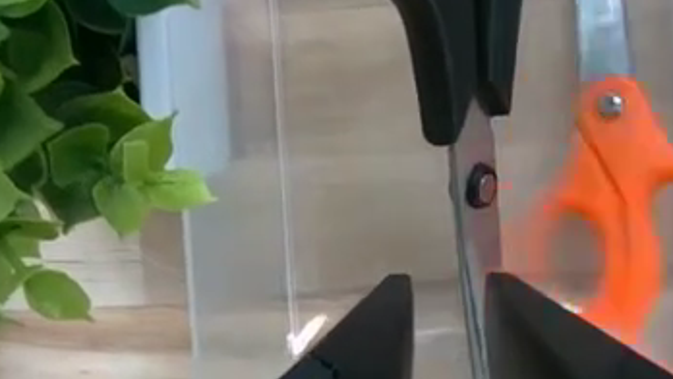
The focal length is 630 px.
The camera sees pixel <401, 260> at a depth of 18.0 centimeters.
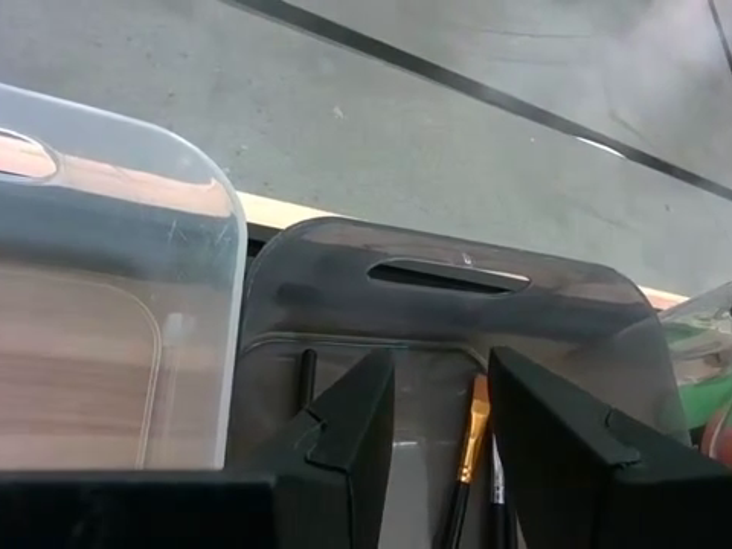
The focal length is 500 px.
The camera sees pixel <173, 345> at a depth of 16.3 centimeters.
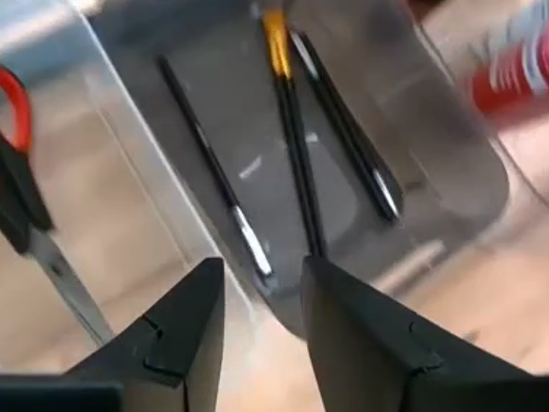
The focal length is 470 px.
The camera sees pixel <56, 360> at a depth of 24.9 centimeters.
